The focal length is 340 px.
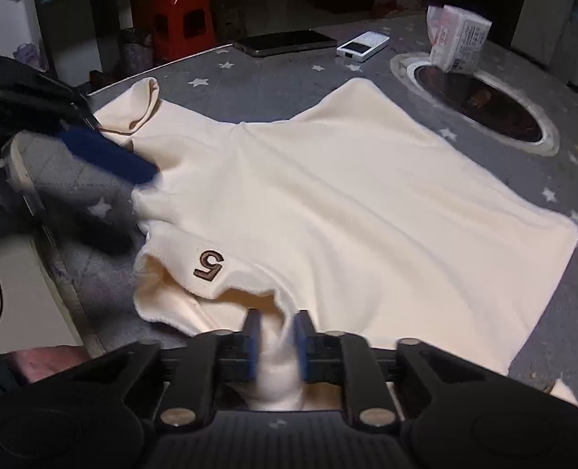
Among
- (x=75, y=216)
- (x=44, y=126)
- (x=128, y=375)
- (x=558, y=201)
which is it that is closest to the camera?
(x=128, y=375)

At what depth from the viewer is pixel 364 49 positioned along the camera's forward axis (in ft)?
1.539

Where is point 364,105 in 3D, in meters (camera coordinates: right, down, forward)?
(0.078, -0.131, 0.323)

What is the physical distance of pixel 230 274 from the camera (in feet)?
0.564

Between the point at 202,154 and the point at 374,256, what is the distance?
13.8cm

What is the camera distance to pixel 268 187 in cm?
22.0

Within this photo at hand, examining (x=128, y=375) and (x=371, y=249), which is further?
(x=371, y=249)

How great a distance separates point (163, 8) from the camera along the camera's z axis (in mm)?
1549

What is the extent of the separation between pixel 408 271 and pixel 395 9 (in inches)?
155.35

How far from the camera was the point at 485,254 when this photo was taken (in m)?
0.210

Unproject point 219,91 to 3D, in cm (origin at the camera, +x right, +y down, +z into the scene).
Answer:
(-7.9, -16.5, 36.0)

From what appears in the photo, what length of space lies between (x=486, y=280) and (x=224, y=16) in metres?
2.289

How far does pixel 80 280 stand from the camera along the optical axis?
7.58 inches

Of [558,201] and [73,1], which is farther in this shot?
[73,1]

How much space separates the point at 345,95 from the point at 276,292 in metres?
0.244

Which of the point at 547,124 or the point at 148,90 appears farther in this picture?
the point at 547,124

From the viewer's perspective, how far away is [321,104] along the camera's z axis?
324 millimetres

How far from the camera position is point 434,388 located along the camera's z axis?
0.204 feet

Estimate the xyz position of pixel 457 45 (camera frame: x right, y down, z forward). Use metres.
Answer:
(0.289, -0.320, 0.461)

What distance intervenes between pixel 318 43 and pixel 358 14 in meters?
3.583

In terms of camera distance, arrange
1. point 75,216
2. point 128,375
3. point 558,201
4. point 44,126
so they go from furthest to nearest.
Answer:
point 558,201
point 75,216
point 44,126
point 128,375

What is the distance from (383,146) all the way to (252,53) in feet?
0.891

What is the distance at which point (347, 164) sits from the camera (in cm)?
25.2
